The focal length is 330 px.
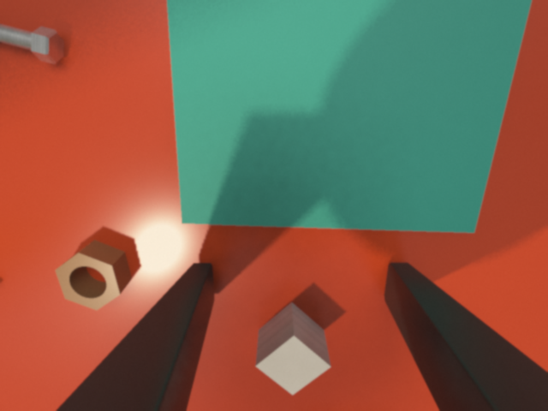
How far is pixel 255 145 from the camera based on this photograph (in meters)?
0.104

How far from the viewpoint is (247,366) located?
0.135m

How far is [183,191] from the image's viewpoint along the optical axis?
10.9 centimetres

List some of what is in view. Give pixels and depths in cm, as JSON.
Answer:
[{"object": "nut", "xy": [87, 285], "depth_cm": 11.8}, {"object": "bolt", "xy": [35, 41], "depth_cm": 8.9}, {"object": "tile", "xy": [340, 110], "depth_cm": 10.0}, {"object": "block", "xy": [292, 349], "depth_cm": 11.0}]

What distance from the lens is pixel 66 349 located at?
0.438 ft

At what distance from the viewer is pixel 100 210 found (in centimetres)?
11.4

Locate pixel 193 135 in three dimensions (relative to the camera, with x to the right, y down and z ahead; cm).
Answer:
(-2.5, -2.2, 10.3)

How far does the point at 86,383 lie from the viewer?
0.067 meters

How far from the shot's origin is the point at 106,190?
0.111 m

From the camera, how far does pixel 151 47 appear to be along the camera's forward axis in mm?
97

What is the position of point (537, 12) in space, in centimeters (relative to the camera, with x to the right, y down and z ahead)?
(7.3, -5.4, 9.3)
